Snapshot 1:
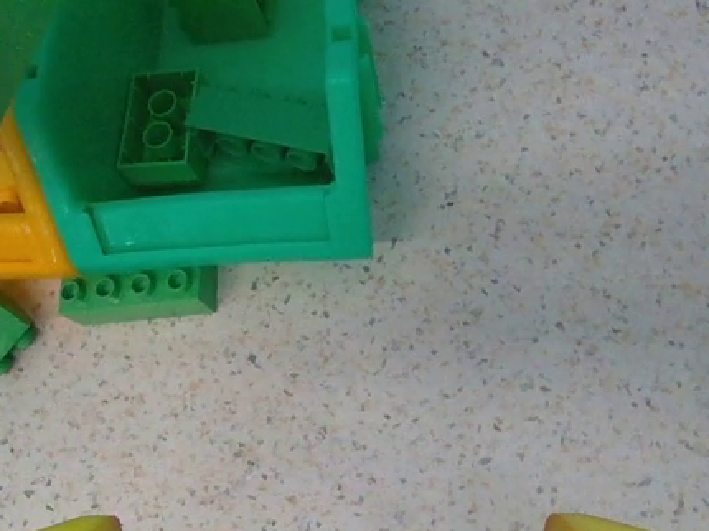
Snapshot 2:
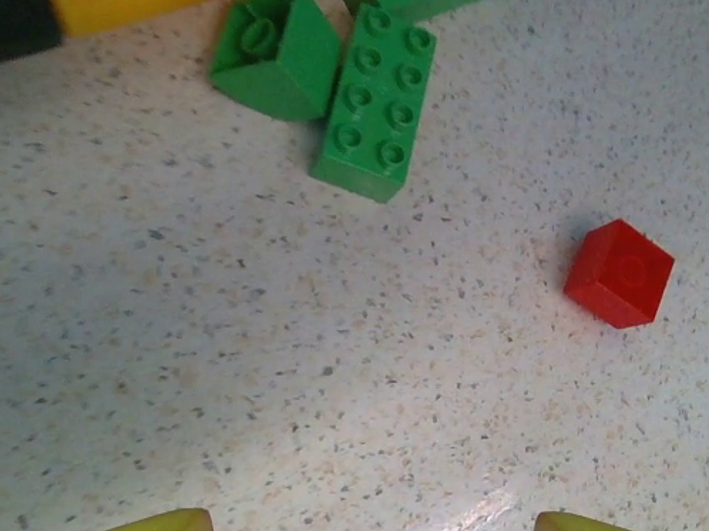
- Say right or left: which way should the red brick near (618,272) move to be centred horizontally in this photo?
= left
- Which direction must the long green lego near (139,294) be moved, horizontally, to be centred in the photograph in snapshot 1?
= right
